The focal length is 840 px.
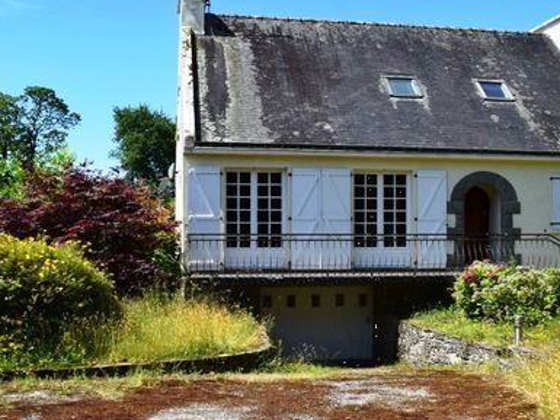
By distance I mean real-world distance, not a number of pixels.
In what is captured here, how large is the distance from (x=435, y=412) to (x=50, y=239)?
866cm

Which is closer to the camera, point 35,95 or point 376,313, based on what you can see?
point 376,313

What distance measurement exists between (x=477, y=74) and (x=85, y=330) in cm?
1244

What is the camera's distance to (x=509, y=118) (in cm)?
1821

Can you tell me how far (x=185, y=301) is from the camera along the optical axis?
1361 centimetres

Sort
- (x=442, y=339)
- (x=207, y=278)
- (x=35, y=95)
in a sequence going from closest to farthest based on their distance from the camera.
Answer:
(x=442, y=339), (x=207, y=278), (x=35, y=95)

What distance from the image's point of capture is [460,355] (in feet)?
39.6

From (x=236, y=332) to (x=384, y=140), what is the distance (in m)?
6.74

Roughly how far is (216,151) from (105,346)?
661cm

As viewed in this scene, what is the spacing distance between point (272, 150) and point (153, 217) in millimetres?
2869

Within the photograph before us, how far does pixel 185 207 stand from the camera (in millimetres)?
16614

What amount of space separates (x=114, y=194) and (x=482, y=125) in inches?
314

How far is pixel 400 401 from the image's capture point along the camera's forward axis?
26.4ft

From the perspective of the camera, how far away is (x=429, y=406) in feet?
25.5

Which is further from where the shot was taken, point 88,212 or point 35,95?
point 35,95

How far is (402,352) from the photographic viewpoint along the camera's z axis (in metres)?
15.0

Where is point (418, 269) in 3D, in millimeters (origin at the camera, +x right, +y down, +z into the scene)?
(2827, 1217, 16930)

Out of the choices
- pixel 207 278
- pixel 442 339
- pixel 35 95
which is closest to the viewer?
pixel 442 339

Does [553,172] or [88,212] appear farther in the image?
[553,172]

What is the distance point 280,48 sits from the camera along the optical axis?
19459 millimetres

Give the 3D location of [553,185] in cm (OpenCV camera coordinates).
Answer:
(588, -54, 1762)

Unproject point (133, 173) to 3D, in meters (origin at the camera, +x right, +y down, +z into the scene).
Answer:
(-7.64, -1.89, 44.67)

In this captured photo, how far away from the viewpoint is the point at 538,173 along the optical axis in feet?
57.7
